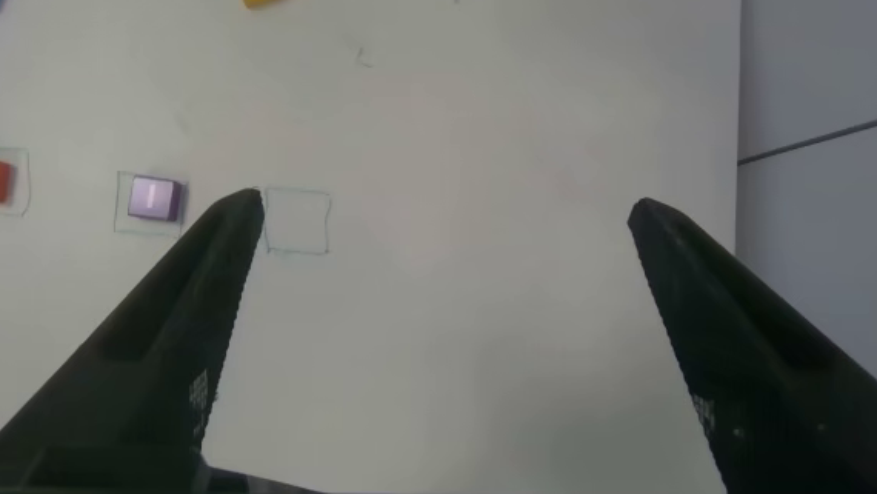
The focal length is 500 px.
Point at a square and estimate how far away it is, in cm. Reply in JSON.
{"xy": [296, 208], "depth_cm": 38.4}
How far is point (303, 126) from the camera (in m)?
0.388
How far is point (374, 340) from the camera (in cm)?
38.2
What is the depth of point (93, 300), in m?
0.366
